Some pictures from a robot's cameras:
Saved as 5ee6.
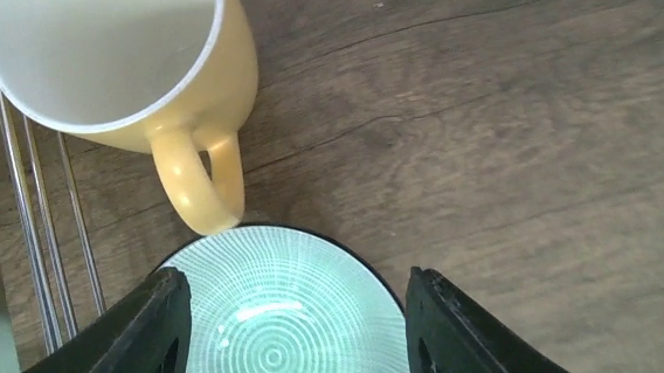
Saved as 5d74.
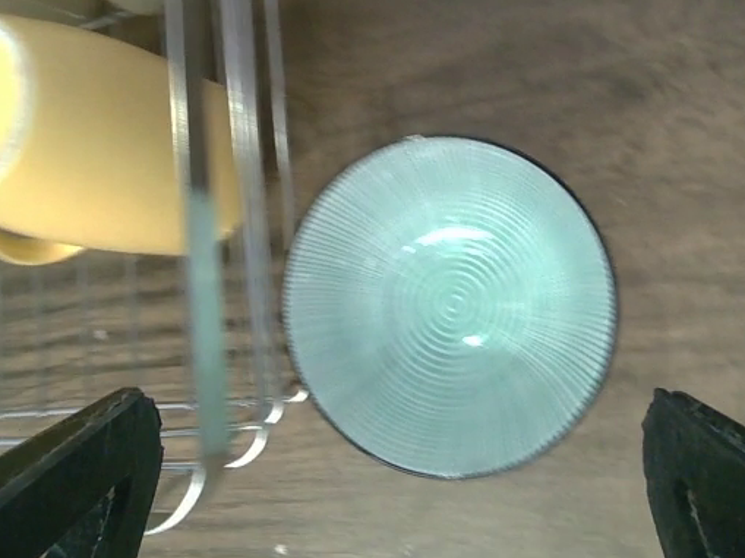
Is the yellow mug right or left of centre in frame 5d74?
Left
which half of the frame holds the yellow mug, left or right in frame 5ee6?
Left
